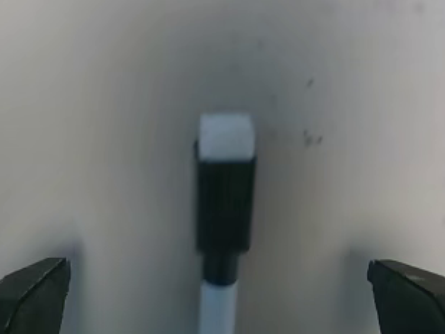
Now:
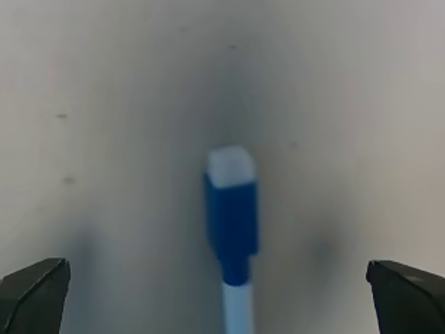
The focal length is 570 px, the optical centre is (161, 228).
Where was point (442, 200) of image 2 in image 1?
out of view
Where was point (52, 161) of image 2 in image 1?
out of view
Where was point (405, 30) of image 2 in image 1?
out of view
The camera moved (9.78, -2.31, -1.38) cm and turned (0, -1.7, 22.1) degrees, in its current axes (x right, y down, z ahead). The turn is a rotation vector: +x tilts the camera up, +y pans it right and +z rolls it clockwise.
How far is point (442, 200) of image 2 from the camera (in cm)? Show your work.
Match in image 1: out of view, so can't triangulate
Depth ≈ 17.3 cm
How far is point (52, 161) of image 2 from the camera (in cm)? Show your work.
Match in image 1: out of view, so can't triangulate
Depth ≈ 14.2 cm
